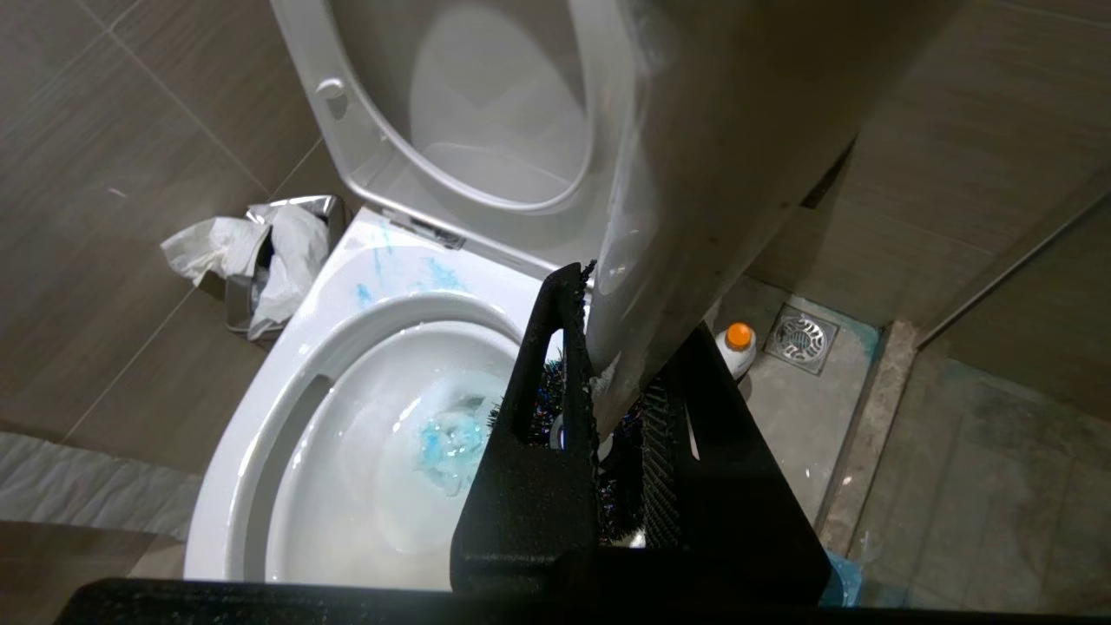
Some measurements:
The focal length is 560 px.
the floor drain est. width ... 9.9 cm
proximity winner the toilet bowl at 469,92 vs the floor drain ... the toilet bowl
